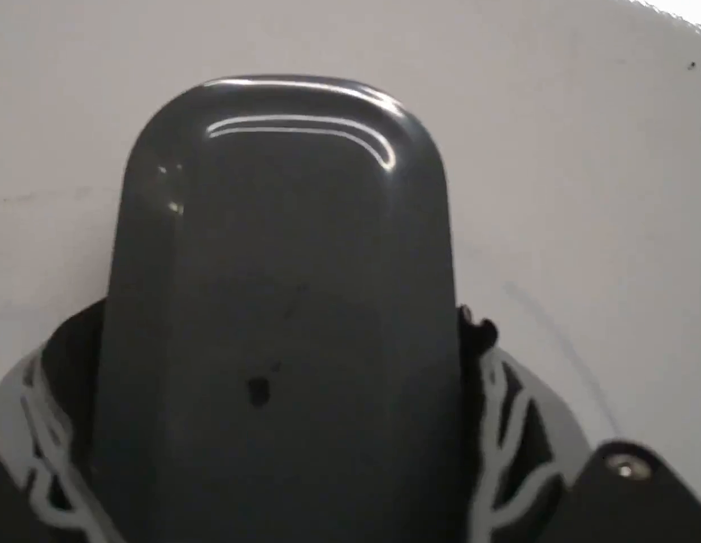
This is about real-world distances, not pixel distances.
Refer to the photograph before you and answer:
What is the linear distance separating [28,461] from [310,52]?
0.307 feet

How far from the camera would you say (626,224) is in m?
0.12

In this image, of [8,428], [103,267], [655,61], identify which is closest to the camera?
[8,428]

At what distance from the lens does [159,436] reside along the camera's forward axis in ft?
0.29

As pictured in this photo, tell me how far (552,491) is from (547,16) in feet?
0.34

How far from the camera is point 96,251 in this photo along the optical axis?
0.328 ft

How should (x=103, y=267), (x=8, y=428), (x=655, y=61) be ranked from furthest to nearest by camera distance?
1. (x=655, y=61)
2. (x=103, y=267)
3. (x=8, y=428)

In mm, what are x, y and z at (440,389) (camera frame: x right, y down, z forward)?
(15, 20, 95)

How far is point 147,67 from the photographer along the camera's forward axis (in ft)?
0.36

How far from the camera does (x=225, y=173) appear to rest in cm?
9.1

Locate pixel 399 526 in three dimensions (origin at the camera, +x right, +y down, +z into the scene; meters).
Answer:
(0.008, 0.042, 0.092)

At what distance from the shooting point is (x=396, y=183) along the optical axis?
9.7 cm

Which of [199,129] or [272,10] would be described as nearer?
[199,129]

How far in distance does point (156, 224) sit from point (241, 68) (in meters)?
0.04

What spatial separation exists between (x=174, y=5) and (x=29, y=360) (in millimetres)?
80

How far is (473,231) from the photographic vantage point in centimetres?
11.1

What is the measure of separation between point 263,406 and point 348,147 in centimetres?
4.6

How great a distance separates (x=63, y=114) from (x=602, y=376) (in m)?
0.12

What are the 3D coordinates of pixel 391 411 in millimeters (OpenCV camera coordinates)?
(7, 23, 94)

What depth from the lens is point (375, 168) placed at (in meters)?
0.10

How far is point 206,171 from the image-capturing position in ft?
0.30

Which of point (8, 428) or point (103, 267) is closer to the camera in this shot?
point (8, 428)

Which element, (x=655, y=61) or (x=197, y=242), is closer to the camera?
(x=197, y=242)
